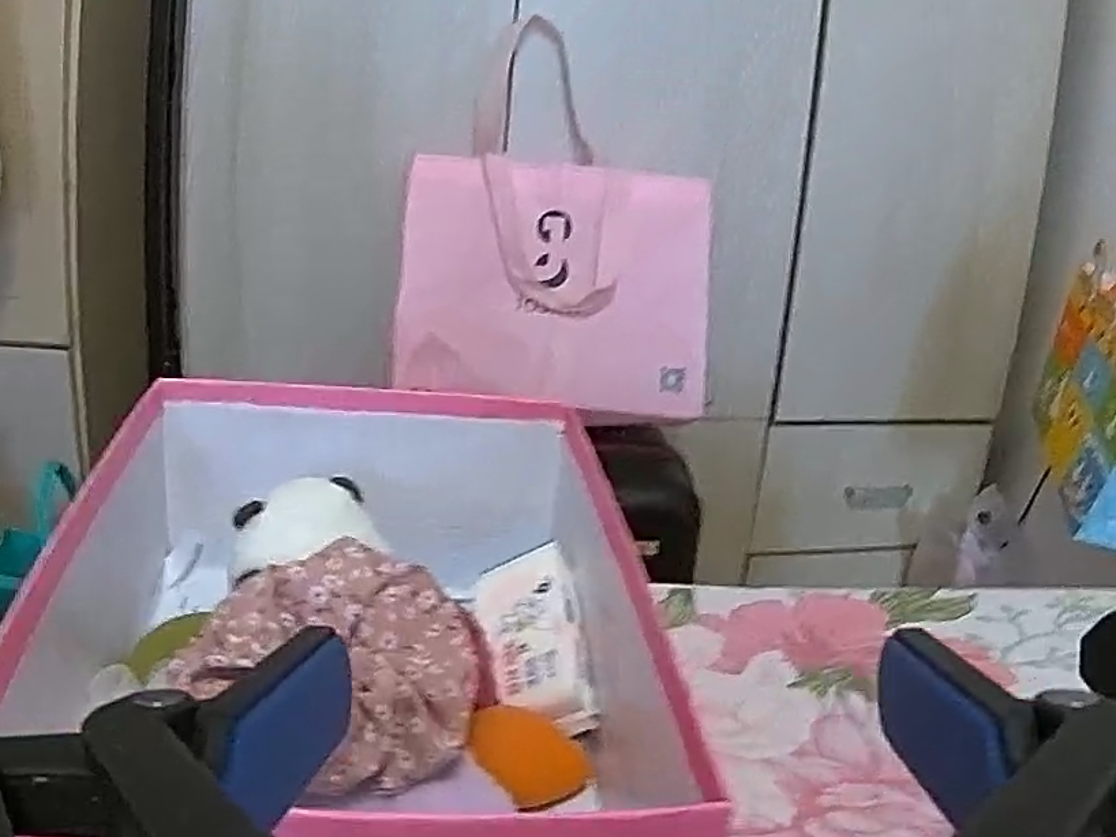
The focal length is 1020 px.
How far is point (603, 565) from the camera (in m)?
0.396
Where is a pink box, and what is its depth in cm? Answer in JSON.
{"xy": [467, 484], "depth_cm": 49.8}
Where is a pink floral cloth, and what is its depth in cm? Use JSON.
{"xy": [778, 669], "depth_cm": 49.4}
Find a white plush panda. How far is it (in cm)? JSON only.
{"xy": [315, 508], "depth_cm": 40.6}
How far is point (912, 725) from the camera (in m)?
0.134
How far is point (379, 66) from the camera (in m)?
1.017
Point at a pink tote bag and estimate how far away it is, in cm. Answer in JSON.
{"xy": [550, 280], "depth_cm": 102.0}
